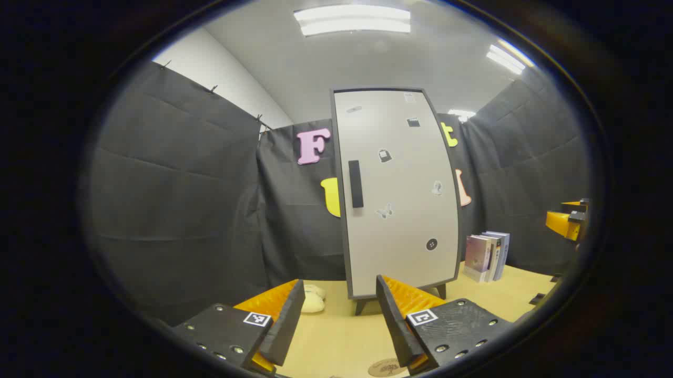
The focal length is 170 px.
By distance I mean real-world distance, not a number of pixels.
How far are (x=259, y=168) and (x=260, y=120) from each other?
625 mm

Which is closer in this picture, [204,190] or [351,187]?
[351,187]

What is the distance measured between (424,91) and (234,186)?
1.268 metres

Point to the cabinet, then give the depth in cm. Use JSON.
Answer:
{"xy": [400, 194], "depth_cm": 49.3}

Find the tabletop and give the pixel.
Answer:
[336, 336]

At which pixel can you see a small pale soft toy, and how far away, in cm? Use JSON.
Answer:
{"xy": [313, 300], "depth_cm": 51.4}

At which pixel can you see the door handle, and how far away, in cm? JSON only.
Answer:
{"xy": [356, 184], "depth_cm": 49.0}

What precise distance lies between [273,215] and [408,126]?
42.57 inches

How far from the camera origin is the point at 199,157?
2.388 ft

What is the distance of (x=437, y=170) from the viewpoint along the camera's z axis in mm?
483

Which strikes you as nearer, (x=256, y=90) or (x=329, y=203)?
(x=329, y=203)

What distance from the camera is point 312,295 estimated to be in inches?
21.14

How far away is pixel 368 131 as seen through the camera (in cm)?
53.5

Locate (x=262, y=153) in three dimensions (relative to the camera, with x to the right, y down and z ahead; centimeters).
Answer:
(-63.0, -36.1, 132.3)

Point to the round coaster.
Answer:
(386, 367)

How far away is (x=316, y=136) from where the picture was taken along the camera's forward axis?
4.566 ft

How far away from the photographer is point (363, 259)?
1.549 feet

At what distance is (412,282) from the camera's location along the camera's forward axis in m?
0.435

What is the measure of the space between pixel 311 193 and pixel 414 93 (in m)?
0.965

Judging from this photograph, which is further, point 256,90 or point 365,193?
point 256,90

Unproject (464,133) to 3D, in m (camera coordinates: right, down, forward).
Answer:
(1.190, -0.594, 1.122)

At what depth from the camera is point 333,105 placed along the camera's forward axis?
0.575 m
